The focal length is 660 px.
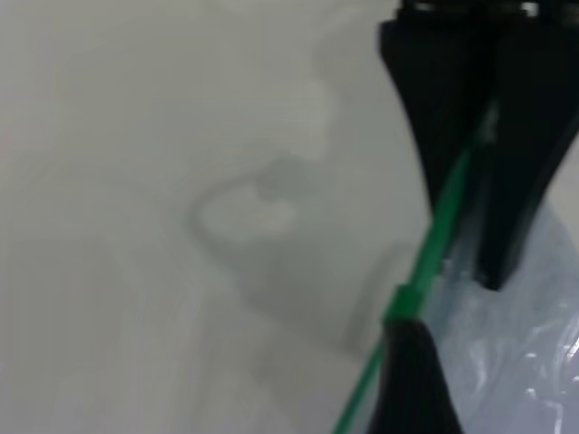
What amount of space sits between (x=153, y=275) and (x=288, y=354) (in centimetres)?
7.3

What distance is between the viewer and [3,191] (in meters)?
0.33

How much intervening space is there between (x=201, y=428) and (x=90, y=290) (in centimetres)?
8.3

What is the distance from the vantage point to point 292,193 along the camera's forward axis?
0.32 metres

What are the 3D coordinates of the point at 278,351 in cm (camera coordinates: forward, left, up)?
(27.5, 0.5, -5.6)

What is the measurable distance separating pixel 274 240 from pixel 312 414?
0.08m

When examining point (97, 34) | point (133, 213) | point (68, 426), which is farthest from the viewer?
point (97, 34)

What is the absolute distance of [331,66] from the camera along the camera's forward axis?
14.14 inches

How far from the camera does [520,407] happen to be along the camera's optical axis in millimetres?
262

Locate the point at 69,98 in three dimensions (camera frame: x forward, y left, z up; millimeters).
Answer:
(358, 118, 64)

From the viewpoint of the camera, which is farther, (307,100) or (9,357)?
(307,100)

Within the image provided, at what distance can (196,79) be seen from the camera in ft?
1.18

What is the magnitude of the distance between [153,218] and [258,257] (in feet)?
0.18

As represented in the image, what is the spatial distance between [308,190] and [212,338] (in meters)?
0.09

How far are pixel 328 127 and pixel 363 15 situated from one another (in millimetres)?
83

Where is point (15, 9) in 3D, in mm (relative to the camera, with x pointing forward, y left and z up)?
(397, 162, 123)

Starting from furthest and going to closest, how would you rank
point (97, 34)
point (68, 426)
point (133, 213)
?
1. point (97, 34)
2. point (133, 213)
3. point (68, 426)

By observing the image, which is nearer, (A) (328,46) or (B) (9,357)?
(B) (9,357)

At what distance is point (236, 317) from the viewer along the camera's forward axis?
0.29 metres

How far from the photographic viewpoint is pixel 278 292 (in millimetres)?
292

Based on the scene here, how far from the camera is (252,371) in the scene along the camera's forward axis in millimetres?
271

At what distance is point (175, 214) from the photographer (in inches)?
12.46
